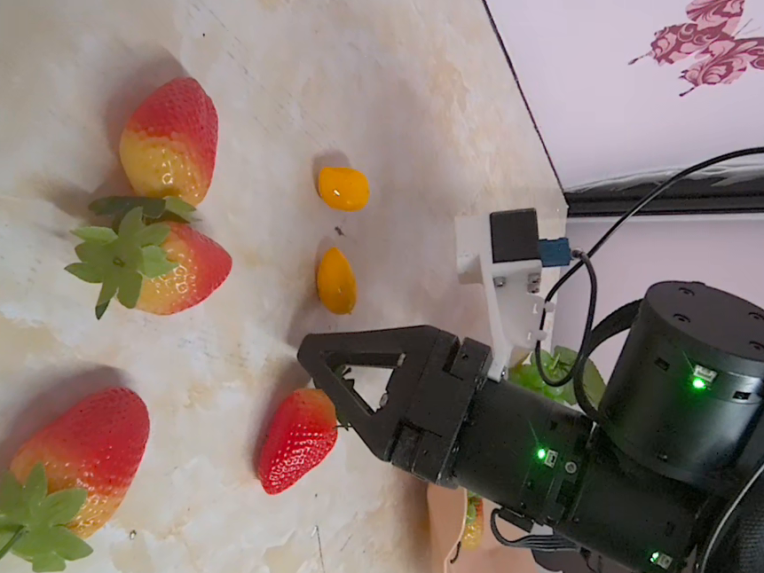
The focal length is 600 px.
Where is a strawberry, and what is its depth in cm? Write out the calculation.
Pixel: (301, 437)
Edge pixels: (271, 418), (317, 464)
Size in the image = √((317 - 271)² + (464 - 418)²) = 65 px
Actual size ≈ 3.5 cm
Distance = focal length · actual size / size in the image = 600 · 3.5 / 65 = 32.3 cm
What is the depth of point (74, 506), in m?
0.196
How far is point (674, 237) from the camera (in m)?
0.894
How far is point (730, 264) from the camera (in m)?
0.849
